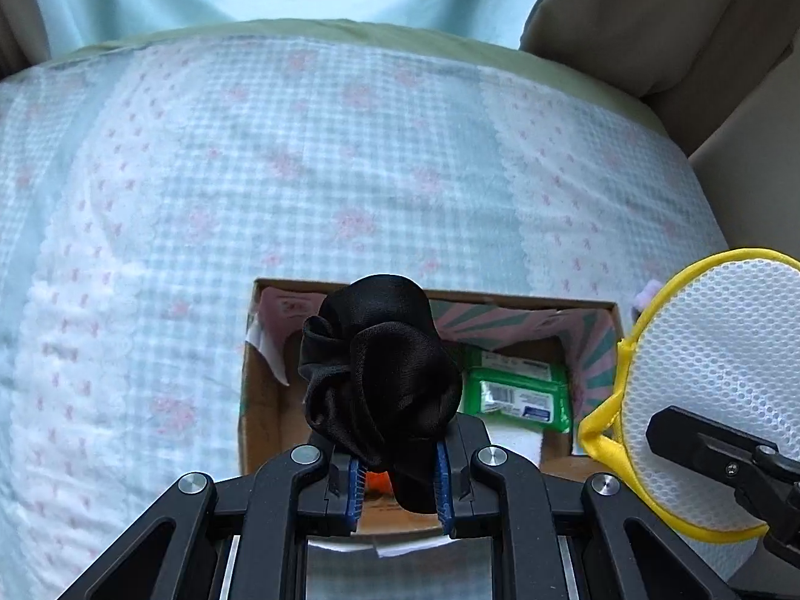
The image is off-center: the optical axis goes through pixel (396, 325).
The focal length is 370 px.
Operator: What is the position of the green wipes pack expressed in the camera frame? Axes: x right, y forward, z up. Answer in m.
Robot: (0.117, 0.336, -0.094)
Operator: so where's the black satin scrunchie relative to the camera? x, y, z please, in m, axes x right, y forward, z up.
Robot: (-0.004, 0.086, -0.024)
